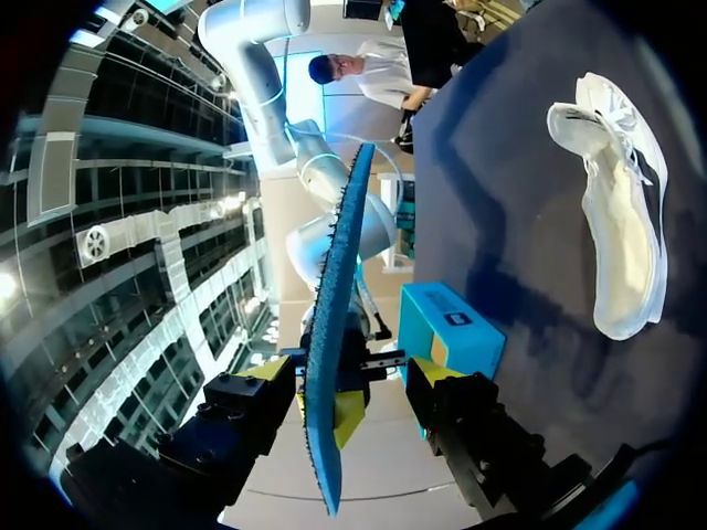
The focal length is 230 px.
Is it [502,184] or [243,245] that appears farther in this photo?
[243,245]

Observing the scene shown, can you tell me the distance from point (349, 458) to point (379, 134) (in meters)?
2.712

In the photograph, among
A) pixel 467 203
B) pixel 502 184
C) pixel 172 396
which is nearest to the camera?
pixel 502 184

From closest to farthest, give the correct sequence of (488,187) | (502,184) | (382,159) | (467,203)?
(502,184)
(488,187)
(467,203)
(382,159)

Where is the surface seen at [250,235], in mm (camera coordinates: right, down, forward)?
(-3000, -1025, 6420)

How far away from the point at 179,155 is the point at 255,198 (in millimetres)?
2816

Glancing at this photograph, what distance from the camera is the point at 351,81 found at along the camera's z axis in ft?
5.141

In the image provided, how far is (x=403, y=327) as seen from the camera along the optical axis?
0.747m

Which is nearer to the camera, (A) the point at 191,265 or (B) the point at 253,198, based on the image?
(A) the point at 191,265

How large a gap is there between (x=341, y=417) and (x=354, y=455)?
5.887 ft

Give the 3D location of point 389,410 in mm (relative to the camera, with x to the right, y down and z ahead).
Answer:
(338, 1249, 1802)

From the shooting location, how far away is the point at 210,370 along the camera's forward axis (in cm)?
432.0

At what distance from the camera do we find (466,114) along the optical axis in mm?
442

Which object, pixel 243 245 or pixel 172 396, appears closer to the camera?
pixel 172 396

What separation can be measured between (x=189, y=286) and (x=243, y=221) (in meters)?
2.919

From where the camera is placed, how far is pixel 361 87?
112.6 cm

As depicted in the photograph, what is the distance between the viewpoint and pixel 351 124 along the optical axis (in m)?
1.811

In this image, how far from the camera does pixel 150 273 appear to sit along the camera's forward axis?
10.886 ft

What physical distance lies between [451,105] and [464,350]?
0.642 m

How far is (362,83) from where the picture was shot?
1098 millimetres

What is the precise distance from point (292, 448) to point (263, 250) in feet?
19.562

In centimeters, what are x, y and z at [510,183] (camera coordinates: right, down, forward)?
(30.6, -16.6, 35.0)

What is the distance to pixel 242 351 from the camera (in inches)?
238.63
